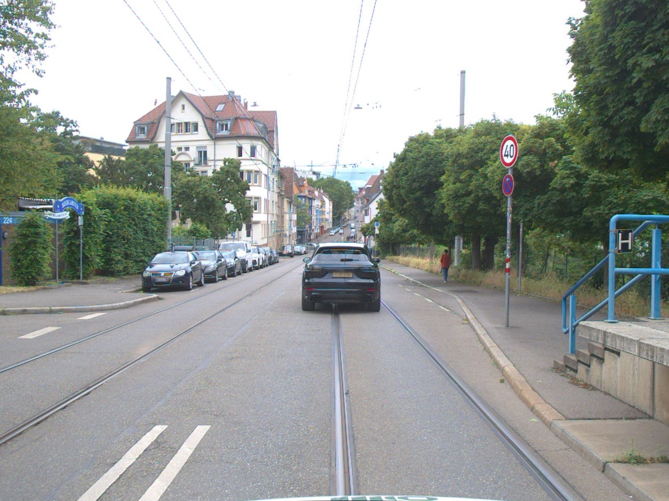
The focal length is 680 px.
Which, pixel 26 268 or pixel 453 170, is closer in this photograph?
pixel 26 268

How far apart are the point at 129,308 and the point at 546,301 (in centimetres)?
1206

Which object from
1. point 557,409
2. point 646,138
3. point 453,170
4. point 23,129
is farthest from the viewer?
point 453,170

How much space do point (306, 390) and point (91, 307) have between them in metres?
10.6

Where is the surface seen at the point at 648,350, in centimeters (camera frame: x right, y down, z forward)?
(225, 68, 478)

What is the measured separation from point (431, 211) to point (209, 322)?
1774 cm

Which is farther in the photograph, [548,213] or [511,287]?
[511,287]

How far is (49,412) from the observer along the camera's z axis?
6630 millimetres

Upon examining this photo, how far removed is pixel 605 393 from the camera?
276 inches

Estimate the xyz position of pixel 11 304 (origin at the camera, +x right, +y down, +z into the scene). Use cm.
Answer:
(-790, 126, 1674)

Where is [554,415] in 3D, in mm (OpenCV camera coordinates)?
(2019, 1448, 6173)

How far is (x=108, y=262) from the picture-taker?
28.8m

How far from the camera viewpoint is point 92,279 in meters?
27.1

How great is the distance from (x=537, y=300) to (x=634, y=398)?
14.3 m

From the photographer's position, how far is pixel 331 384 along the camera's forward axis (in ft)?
26.2

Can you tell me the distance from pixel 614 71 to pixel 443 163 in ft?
64.2

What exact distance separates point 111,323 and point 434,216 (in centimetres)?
1953

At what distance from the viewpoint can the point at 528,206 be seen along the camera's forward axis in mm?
17945

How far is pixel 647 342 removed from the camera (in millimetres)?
4812

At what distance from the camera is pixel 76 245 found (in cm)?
2601

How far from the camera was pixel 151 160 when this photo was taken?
76212 mm

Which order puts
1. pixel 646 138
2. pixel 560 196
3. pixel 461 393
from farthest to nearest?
pixel 560 196 > pixel 646 138 > pixel 461 393

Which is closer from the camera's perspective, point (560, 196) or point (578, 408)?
point (578, 408)
